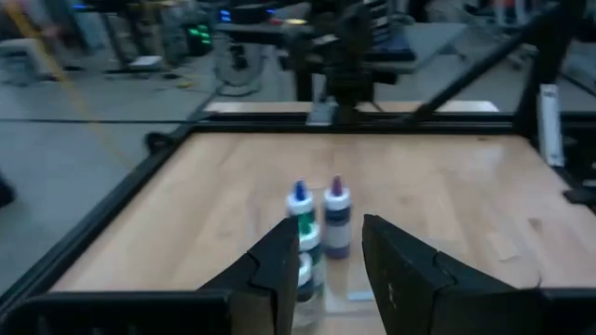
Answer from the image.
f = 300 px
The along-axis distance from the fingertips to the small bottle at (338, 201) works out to 20.5 cm.
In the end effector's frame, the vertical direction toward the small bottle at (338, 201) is down.
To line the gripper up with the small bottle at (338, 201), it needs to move 3.1 cm to the right.
